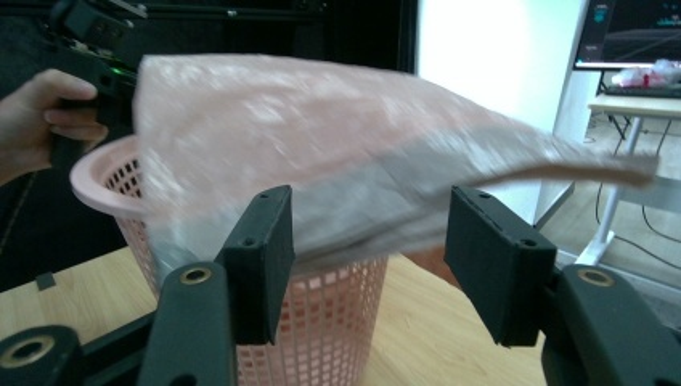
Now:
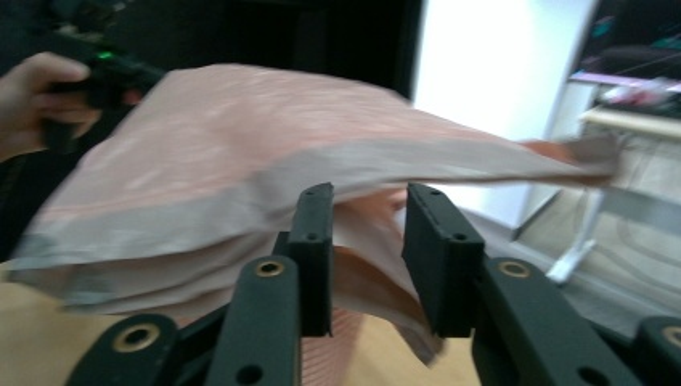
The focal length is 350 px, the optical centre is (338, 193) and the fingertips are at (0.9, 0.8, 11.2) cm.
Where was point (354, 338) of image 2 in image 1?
[370, 337]
